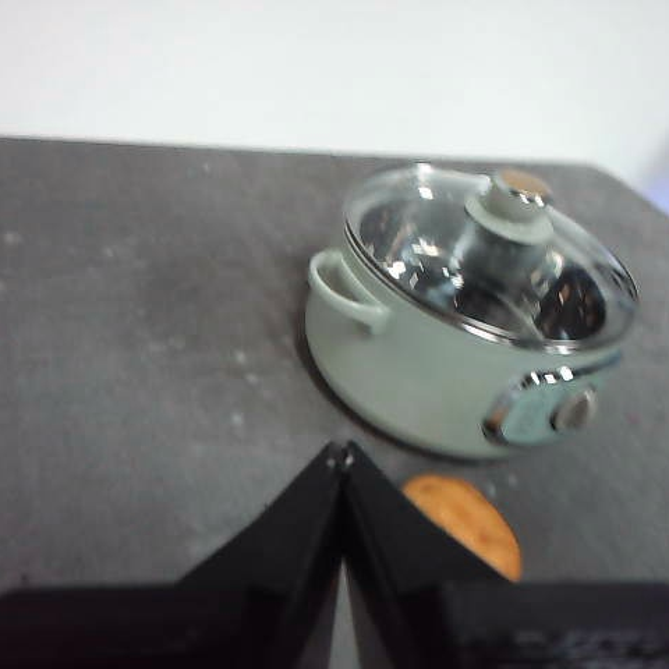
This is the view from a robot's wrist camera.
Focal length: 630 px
1. What distance lies between the pot seen at [411, 344] and the tips of the gripper (inches)? Format: JSON
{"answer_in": 11.6}
